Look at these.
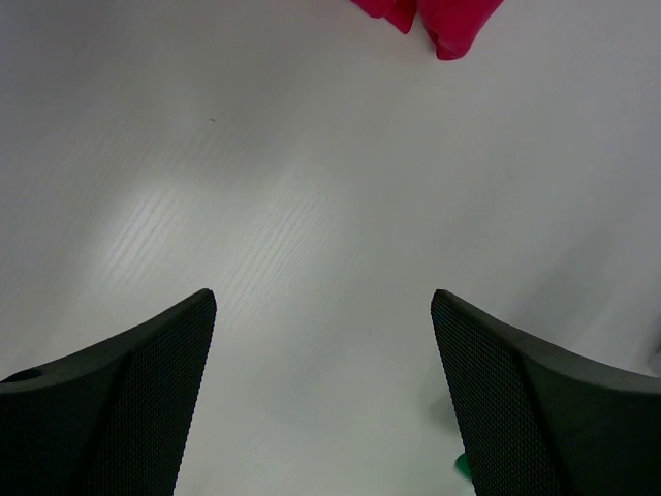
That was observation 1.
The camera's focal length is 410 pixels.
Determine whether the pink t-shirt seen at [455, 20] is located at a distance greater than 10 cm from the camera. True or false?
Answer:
True.
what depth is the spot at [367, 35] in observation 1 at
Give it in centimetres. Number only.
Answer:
24.6
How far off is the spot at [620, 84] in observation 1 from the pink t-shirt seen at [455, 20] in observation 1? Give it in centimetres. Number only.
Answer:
23.3
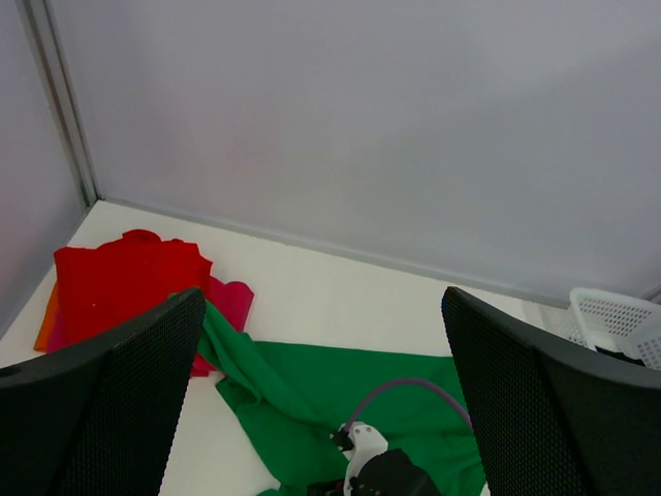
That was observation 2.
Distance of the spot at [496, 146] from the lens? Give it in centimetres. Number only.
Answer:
62.9
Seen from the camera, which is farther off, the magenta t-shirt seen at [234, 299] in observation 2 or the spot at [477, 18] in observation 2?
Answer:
magenta t-shirt seen at [234, 299] in observation 2
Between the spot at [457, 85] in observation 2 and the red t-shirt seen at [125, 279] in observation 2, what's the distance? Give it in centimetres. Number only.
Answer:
54.3
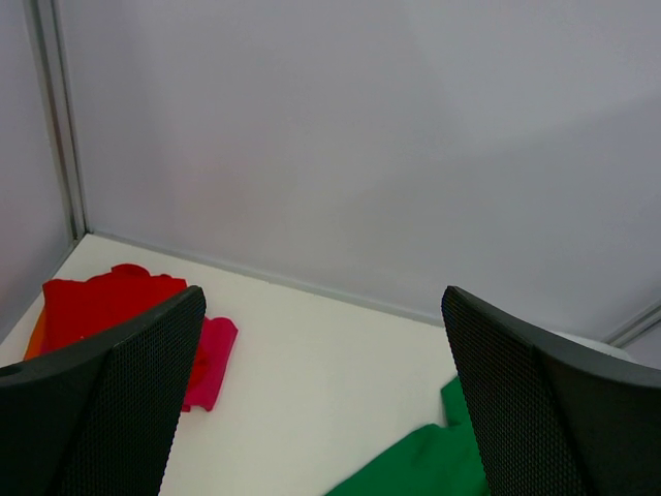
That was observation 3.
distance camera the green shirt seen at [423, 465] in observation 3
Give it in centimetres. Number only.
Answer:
65.3
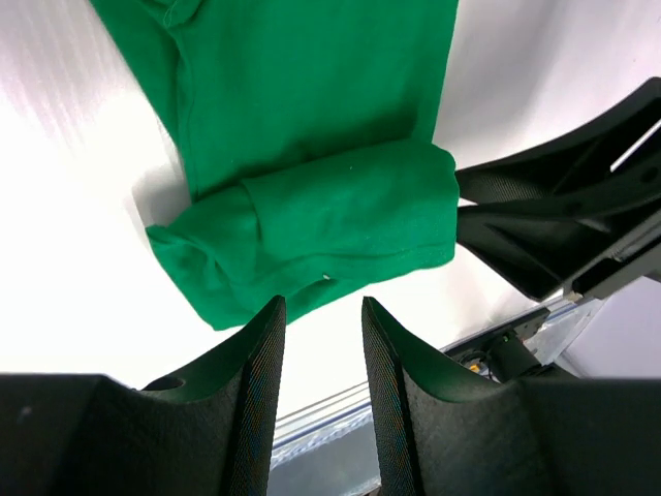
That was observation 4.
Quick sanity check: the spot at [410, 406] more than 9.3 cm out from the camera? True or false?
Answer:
False.
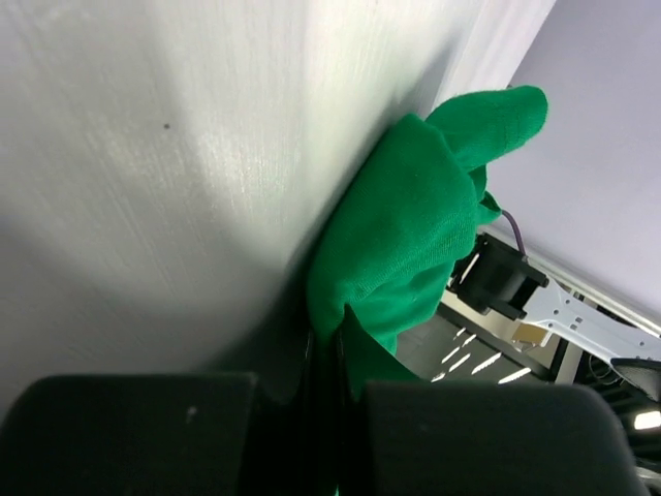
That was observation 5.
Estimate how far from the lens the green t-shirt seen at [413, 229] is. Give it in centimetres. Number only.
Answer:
12.8
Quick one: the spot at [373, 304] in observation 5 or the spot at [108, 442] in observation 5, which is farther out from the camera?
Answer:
spot at [373, 304] in observation 5
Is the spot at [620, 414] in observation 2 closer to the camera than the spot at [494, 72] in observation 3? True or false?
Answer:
True.
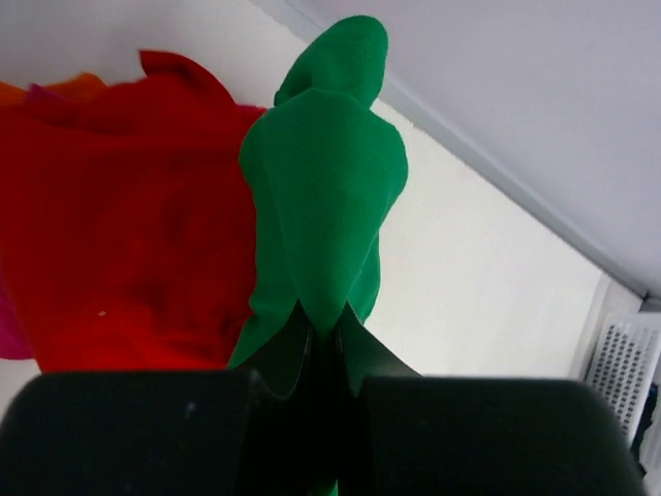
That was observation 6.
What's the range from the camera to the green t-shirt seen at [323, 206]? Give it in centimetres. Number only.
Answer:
11.9
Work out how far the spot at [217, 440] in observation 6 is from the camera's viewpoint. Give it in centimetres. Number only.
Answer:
3.1
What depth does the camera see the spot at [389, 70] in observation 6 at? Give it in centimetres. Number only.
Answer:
42.3
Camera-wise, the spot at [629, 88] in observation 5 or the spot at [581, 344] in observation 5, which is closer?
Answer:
spot at [581, 344] in observation 5
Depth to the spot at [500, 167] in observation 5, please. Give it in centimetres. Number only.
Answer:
77.6
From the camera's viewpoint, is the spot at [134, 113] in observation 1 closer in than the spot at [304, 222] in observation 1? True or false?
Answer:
True.
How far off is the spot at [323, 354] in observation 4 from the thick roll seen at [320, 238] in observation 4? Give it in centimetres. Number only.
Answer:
21.0
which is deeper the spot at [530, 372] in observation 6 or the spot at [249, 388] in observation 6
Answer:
spot at [530, 372] in observation 6
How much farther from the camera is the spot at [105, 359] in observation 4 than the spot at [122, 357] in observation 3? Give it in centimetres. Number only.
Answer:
17.8
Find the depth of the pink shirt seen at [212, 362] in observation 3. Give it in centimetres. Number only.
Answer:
64.0
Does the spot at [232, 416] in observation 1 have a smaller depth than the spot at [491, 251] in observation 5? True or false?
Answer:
True.
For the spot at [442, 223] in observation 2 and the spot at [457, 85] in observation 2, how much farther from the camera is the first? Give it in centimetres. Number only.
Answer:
20.0
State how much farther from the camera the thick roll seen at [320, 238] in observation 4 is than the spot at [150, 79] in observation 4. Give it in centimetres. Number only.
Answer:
5.8
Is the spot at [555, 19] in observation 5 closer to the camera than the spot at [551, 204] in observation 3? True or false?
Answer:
True.
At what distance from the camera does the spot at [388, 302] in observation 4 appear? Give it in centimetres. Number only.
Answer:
39.0
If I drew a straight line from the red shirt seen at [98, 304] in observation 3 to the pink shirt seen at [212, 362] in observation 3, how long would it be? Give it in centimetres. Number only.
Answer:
18.7
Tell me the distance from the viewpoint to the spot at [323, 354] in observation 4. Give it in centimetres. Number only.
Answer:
40.2
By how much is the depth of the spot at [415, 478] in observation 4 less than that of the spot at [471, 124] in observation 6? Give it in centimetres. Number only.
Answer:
39.5
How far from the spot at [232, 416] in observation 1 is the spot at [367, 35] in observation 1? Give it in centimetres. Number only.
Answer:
29.6
